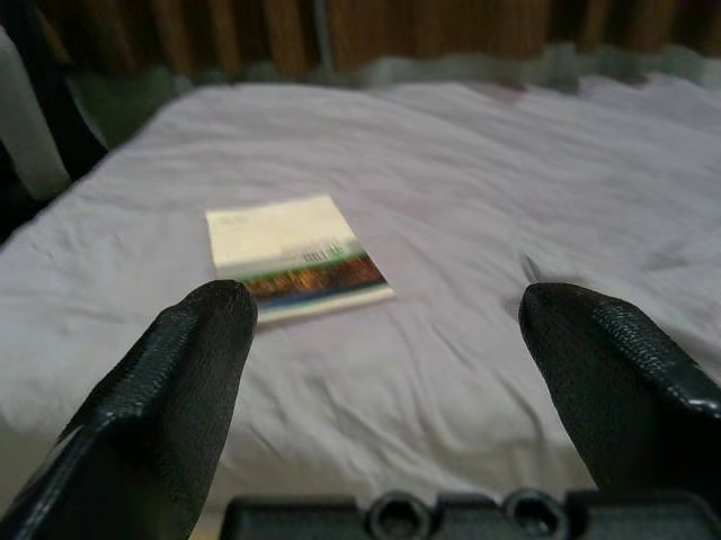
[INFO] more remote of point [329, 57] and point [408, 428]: point [329, 57]
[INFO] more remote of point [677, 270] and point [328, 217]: point [328, 217]
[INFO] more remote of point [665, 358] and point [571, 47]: point [571, 47]
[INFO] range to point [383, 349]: 46.0 cm
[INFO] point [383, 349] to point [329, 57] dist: 87.3 cm
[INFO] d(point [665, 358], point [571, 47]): 120.8 cm
